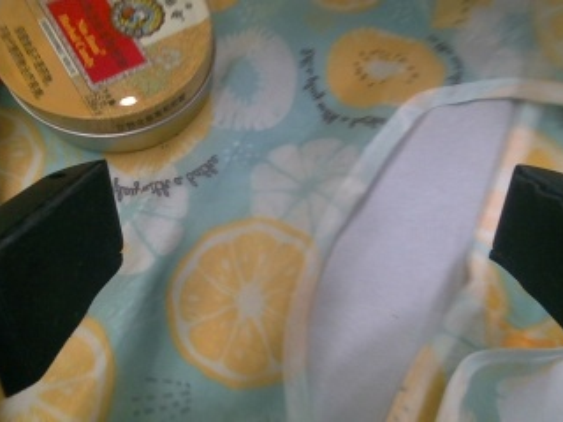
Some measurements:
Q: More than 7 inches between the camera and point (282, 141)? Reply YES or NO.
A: NO
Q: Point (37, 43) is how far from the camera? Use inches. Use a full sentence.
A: Along the camera's viewing axis, point (37, 43) is 5 inches out.
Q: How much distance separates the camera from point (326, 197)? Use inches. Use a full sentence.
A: Point (326, 197) appears at a camera distance of 5 inches.
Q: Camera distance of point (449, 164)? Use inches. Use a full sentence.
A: The depth at point (449, 164) is 6 inches.
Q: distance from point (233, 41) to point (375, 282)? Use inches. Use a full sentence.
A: As the crow flies, point (233, 41) to point (375, 282) is 4 inches.
